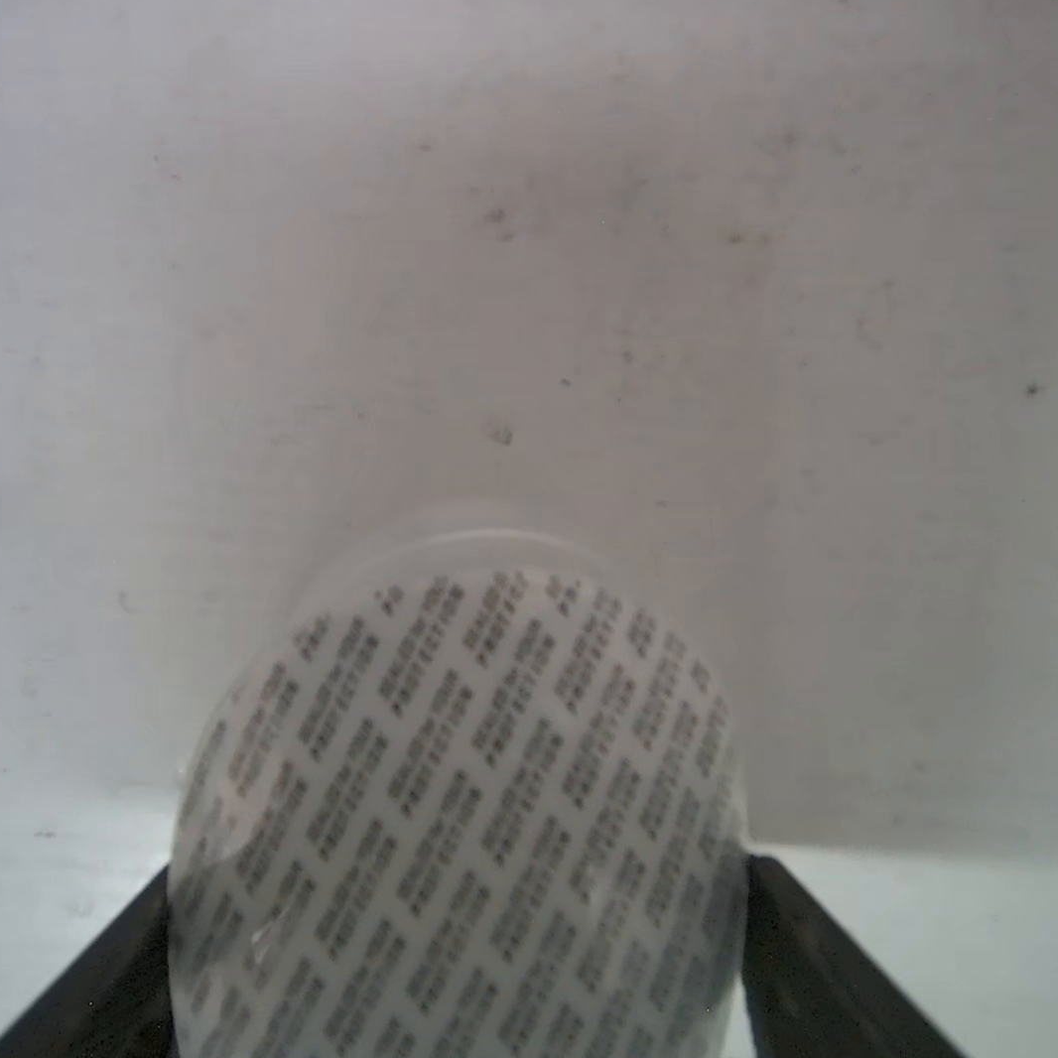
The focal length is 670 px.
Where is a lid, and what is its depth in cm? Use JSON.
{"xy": [464, 851], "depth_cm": 7.3}
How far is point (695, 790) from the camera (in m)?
0.080
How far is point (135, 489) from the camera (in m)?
0.100
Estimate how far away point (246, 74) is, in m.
0.092
